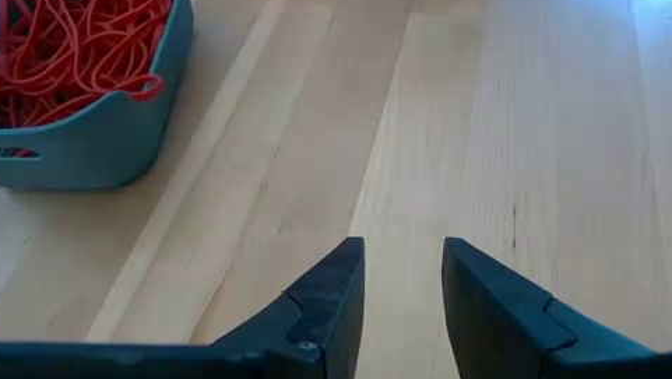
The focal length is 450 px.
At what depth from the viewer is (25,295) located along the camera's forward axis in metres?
0.203

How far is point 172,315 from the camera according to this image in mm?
195

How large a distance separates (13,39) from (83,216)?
0.336 ft

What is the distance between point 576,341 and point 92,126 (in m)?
0.187

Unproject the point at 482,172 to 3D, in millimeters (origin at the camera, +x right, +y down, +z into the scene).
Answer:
(74, -8, 222)

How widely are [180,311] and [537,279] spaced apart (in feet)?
0.504

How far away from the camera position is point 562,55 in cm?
26.0

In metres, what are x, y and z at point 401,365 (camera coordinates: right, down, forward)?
(0.026, 0.070, 0.179)

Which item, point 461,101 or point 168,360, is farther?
point 461,101

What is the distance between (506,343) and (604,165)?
191mm

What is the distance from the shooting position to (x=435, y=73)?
25.8 centimetres

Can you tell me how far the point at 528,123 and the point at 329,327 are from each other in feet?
0.686

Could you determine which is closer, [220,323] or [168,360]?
[168,360]

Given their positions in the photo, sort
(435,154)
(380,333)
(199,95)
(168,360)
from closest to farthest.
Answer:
(168,360) → (380,333) → (435,154) → (199,95)

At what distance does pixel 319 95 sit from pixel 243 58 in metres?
0.056

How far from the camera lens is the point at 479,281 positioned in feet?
0.258

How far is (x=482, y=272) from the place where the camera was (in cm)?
8.3

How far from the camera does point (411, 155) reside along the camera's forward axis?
230mm

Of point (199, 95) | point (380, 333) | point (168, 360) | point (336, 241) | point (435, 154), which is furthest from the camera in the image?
point (199, 95)

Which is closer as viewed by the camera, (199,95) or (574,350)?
(574,350)

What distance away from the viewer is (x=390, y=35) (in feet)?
0.906

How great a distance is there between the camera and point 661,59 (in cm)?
25.4

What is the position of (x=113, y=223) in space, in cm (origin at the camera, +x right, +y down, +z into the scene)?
(-10.5, 1.6, 22.0)
